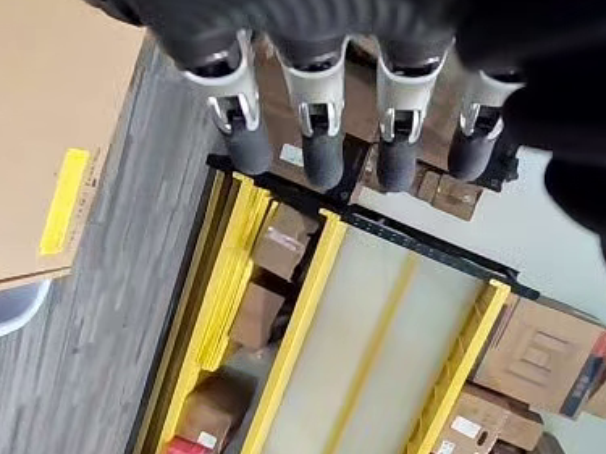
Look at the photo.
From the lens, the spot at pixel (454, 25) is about 7.3cm away.
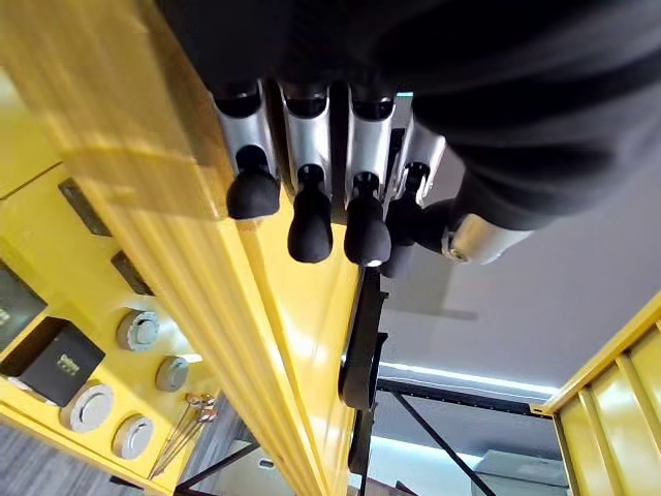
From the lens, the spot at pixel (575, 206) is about 7.3cm away.
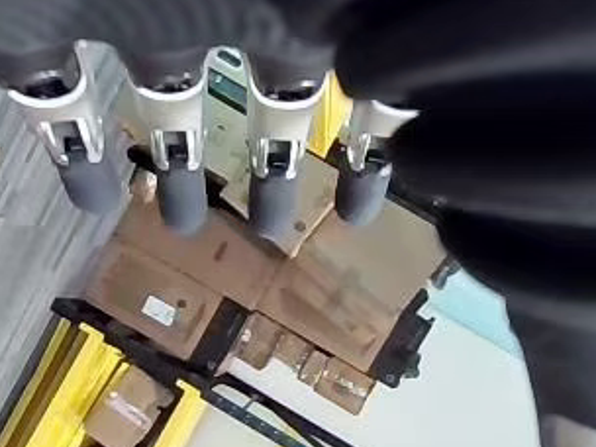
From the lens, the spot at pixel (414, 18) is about 6.8cm away.
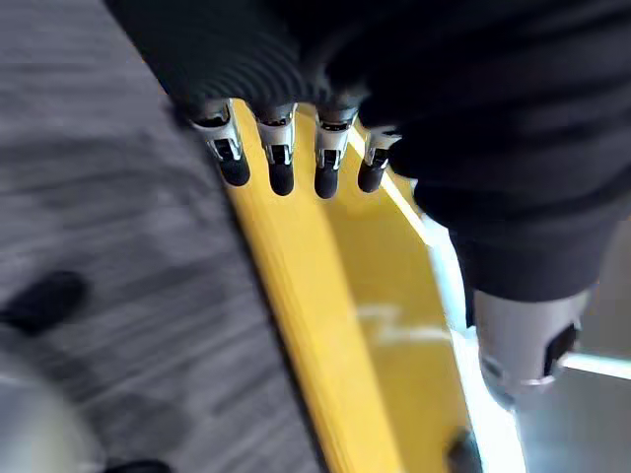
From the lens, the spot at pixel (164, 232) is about 57.5cm away.
